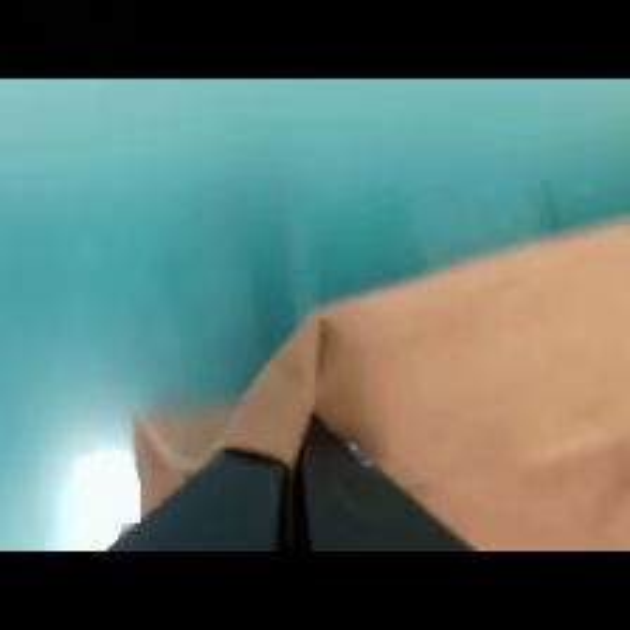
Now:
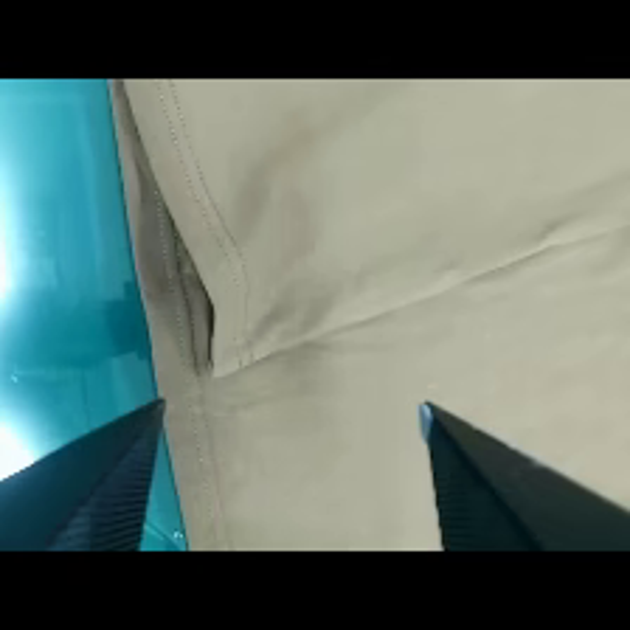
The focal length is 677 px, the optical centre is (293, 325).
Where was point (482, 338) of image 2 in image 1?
out of view
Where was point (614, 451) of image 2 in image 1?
out of view
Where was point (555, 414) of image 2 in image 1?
out of view
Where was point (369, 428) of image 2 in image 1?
out of view
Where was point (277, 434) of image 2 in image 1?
out of view
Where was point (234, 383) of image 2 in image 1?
out of view
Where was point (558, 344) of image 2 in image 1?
out of view
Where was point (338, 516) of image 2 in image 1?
out of view
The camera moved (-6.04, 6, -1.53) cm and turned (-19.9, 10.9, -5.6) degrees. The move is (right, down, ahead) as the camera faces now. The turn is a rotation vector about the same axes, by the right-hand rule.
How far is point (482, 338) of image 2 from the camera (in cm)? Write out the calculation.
Match in image 1: out of view, so can't triangulate
Depth by eye ≈ 35.8 cm
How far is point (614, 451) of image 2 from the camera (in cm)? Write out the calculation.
Match in image 1: out of view, so can't triangulate
Depth by eye ≈ 41.1 cm
